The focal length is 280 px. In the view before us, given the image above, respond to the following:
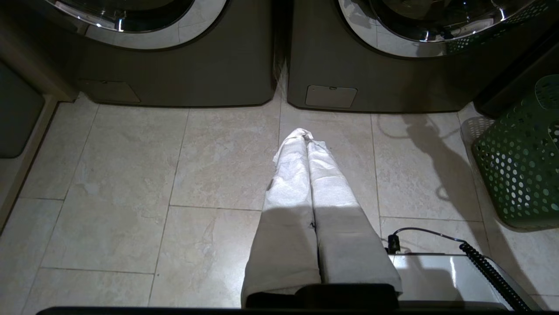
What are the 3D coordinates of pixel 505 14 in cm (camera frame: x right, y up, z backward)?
(54.2, 34.5, -67.9)

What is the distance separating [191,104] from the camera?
104.2 centimetres

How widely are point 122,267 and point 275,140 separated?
2.074ft

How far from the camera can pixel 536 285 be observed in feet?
2.73

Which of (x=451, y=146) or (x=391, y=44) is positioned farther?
(x=451, y=146)

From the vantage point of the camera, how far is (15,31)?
765mm

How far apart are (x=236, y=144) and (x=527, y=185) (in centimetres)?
88.6

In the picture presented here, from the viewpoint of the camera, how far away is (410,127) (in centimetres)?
105.0

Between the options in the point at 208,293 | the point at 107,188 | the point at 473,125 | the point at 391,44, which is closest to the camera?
the point at 391,44

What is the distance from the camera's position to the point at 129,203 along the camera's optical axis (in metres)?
0.93

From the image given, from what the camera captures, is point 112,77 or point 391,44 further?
point 112,77

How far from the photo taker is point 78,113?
1051mm

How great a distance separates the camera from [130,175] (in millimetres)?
962

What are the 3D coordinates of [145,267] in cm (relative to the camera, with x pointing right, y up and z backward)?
(-40.8, -33.1, -84.6)

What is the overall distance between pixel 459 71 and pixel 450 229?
1.619 feet

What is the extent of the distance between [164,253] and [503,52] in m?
1.16

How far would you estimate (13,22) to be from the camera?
73.1cm

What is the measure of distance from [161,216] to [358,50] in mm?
780

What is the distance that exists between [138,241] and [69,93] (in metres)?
0.61

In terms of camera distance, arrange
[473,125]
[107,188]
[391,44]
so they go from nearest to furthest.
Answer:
[391,44], [107,188], [473,125]

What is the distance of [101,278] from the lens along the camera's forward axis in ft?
2.74

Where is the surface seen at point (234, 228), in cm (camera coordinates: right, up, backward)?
(-14.5, -22.0, -89.6)

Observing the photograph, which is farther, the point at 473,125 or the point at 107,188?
the point at 473,125
